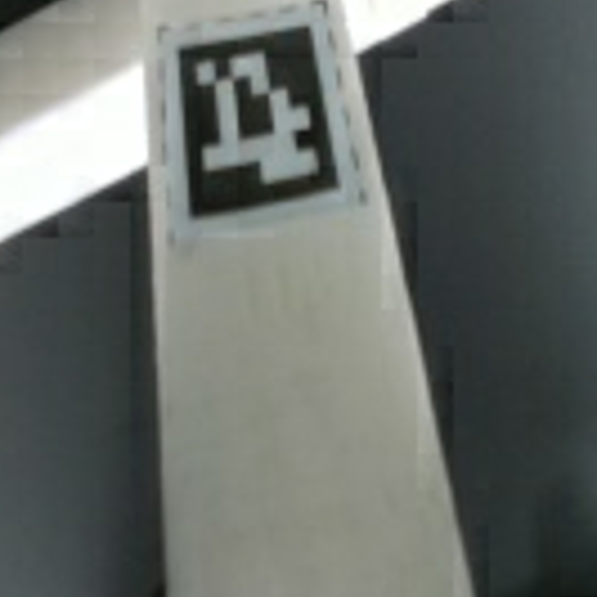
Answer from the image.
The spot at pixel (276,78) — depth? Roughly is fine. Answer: I'd say 11 cm.
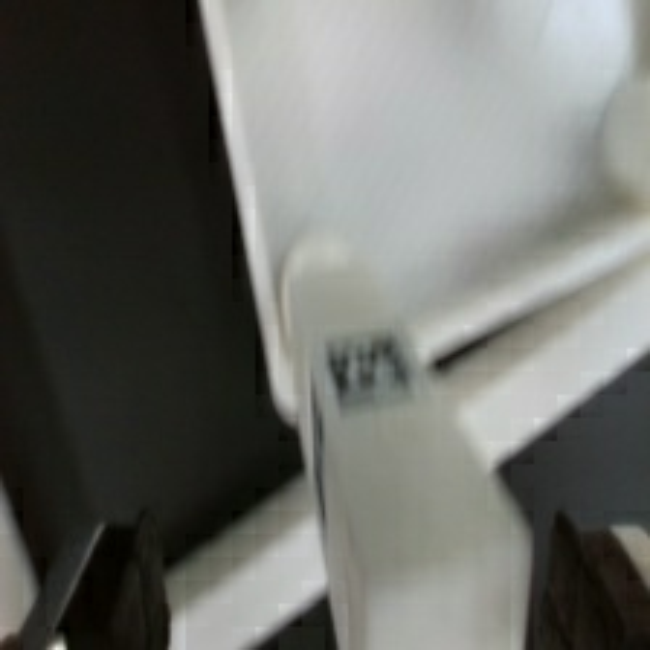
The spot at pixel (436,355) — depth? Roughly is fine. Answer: I'd say 23 cm.
